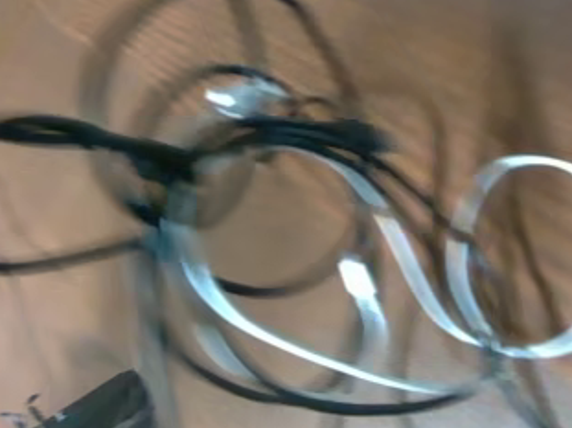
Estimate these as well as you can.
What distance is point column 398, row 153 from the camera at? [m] 0.367 meters.
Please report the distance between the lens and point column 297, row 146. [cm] 42.8 centimeters.
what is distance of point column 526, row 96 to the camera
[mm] 320 millimeters.
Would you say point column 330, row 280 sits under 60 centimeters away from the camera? Yes.
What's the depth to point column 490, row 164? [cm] 32.2 centimeters.
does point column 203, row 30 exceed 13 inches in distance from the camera Yes.
